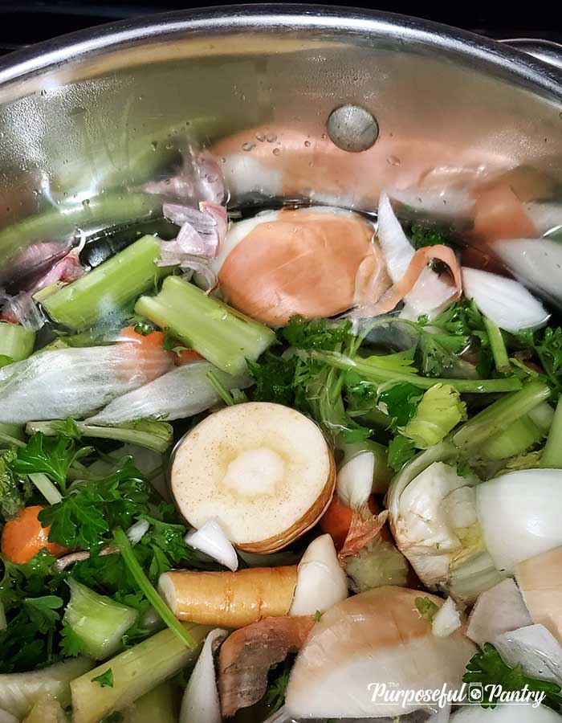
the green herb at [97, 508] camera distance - 0.298 m
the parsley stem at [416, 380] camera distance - 0.318 m
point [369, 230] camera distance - 0.355 m
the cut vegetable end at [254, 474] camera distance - 0.310 m
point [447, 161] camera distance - 0.334 m
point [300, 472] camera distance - 0.309 m
